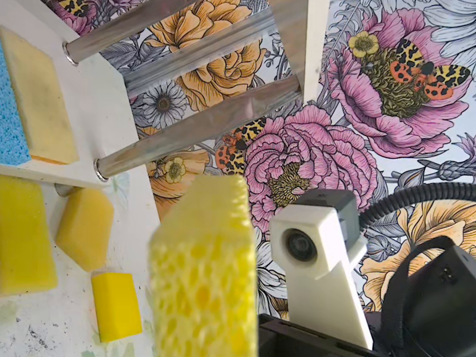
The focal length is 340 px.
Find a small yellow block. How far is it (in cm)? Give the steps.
Position in the image: (117, 304)
Edge pixels: (95, 309), (137, 302)
Size in pixels = √((137 − 95)² + (309 − 302)²) = 43 px
Physical size ≈ 6.2 cm
Depth = focal length × physical size / size in pixels = 340 × 6.2 / 43 = 49.0 cm
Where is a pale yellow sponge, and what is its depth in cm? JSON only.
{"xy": [35, 83], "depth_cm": 34.3}
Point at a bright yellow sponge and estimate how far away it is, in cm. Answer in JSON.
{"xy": [25, 272], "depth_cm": 34.7}
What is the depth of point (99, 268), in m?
0.468
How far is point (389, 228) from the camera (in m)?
0.746
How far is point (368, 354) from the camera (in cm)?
18.8
